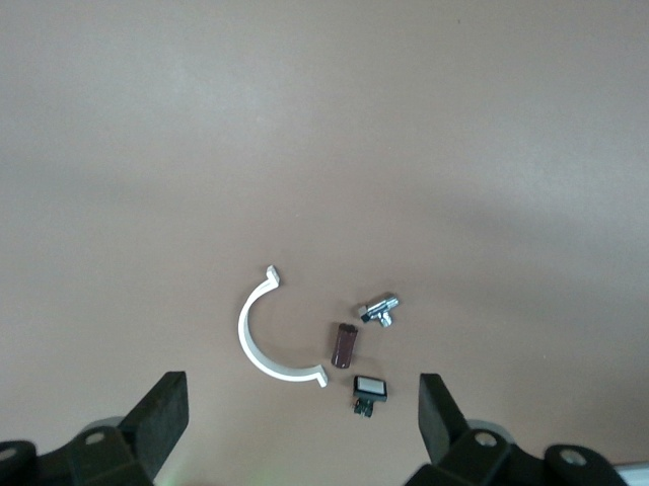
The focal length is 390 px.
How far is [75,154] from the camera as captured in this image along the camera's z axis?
0.545 meters

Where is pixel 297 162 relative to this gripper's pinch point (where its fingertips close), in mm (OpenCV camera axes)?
(-31, -178, 371)

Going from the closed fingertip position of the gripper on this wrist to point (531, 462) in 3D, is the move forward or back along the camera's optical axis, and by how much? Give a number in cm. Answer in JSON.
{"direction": "back", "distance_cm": 6.1}

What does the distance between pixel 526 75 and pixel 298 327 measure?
1.519 feet

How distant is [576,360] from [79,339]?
771mm

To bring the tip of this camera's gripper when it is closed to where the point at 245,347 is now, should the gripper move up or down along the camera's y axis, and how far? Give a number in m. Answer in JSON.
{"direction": "down", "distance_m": 0.087}

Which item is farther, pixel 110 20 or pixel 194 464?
pixel 194 464

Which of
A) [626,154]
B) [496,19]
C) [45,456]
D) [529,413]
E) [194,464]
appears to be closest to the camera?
[45,456]

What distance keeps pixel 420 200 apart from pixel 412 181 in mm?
29

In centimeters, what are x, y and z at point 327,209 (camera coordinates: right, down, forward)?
(-0.1, -5.3, 54.9)

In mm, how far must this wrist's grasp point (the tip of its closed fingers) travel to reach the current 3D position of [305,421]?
522

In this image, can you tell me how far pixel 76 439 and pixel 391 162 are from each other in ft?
1.579

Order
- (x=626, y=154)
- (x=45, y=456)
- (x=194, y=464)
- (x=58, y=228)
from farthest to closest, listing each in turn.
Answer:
1. (x=194, y=464)
2. (x=58, y=228)
3. (x=626, y=154)
4. (x=45, y=456)

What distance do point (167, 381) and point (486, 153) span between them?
1.635 ft

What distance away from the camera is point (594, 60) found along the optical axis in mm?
488

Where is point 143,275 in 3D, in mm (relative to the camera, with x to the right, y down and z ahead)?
(-276, 43, 586)

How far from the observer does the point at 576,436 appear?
0.623m

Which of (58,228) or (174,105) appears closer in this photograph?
(174,105)

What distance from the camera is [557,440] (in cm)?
62.6

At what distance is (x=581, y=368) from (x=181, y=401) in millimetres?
640

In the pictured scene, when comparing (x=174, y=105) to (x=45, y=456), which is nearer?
(x=45, y=456)

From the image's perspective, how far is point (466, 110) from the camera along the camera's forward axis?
509 millimetres

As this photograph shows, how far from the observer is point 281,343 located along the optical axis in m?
0.603

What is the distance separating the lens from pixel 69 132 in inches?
21.17

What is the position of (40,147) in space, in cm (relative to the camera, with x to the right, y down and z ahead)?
(-40.2, -14.0, 54.5)

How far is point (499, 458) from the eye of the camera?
9.7 centimetres

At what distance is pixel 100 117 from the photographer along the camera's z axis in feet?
1.744
